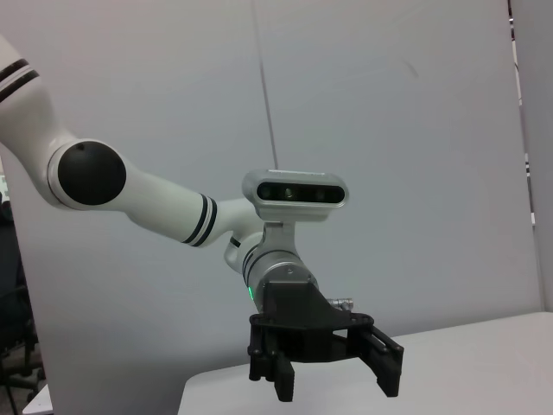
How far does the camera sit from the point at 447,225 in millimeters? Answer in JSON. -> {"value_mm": 909}
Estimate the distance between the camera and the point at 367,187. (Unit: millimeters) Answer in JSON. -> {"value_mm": 895}
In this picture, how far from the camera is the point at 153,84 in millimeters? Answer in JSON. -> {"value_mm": 849}
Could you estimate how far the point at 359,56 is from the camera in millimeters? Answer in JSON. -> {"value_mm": 876}
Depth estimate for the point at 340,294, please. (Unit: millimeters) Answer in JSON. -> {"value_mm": 907}
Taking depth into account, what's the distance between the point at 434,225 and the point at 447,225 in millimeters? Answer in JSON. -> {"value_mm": 23}
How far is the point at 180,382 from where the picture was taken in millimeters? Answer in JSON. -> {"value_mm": 888}
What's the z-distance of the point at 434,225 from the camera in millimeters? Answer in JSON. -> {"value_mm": 908}
